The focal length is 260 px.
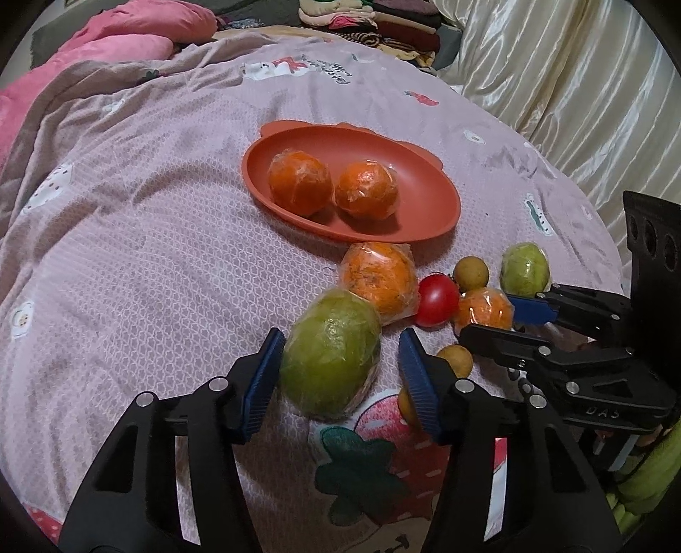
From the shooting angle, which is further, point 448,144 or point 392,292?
point 448,144

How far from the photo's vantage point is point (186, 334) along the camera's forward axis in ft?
0.332

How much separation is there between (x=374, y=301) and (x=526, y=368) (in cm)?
8.7

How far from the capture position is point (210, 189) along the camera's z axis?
6.13 inches

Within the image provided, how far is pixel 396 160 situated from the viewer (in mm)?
210

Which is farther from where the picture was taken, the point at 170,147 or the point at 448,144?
the point at 448,144

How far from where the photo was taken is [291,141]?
18.9 cm

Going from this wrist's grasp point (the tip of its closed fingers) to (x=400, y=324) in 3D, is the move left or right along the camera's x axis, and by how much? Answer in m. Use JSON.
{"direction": "right", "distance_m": 0.034}

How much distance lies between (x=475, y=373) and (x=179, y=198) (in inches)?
8.62

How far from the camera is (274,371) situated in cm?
9.4

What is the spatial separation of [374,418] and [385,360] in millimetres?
32

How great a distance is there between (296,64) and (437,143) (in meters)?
0.342

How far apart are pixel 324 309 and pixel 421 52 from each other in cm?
198.0

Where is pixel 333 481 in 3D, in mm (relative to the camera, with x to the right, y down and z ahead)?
(-3, 91, 88)

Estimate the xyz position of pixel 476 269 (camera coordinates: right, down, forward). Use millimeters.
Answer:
(88, -2, 154)

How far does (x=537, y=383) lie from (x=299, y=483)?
119 millimetres

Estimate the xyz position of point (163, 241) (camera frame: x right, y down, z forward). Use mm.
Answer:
(-105, -18, 129)

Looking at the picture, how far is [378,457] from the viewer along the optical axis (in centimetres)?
9.8

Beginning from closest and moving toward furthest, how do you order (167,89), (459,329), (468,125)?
(459,329) < (167,89) < (468,125)

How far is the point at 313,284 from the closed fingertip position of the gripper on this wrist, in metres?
0.032

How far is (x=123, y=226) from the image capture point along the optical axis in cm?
12.9

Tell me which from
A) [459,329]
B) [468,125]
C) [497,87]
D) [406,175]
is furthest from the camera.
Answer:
[497,87]

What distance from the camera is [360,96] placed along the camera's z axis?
0.994 ft

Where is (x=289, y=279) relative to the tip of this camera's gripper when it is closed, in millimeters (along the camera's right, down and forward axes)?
(-26, -31, 5)

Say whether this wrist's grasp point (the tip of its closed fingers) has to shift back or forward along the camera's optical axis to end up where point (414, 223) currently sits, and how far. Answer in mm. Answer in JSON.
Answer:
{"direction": "forward", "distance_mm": 54}

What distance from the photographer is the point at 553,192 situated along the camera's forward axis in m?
0.305
